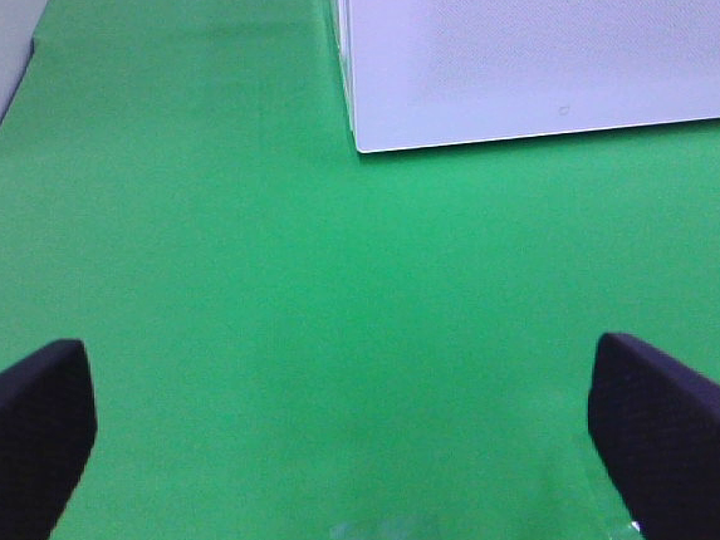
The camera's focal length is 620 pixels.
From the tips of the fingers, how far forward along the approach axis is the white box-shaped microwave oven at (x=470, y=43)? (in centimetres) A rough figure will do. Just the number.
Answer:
41
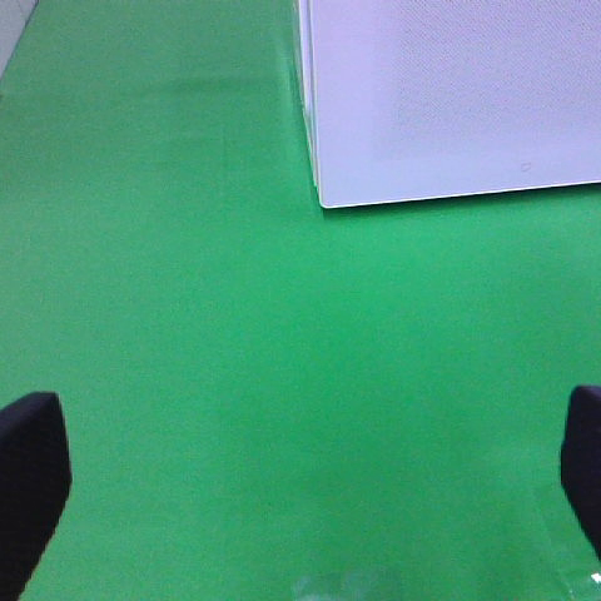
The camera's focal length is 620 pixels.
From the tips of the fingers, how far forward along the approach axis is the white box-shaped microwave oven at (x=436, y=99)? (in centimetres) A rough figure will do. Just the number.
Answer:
41
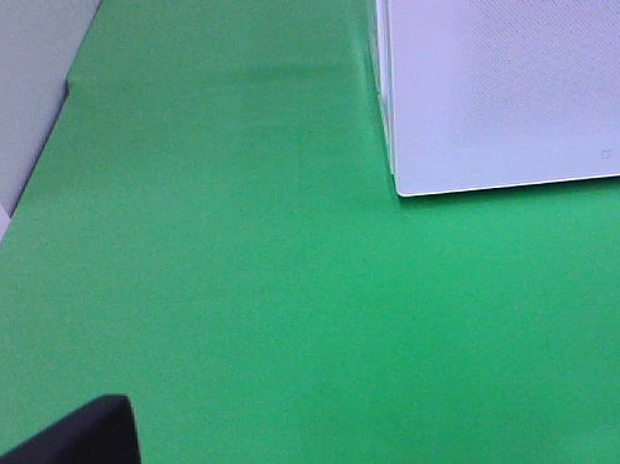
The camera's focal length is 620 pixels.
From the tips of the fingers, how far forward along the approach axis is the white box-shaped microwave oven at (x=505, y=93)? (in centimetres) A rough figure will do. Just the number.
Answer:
39
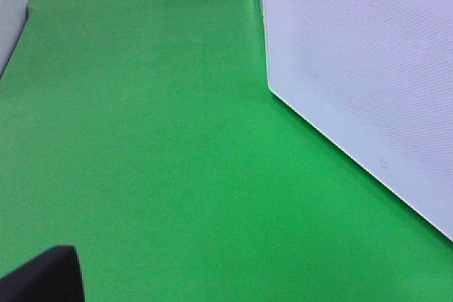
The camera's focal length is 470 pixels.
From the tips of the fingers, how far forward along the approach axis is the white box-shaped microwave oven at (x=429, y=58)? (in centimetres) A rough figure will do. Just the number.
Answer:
23
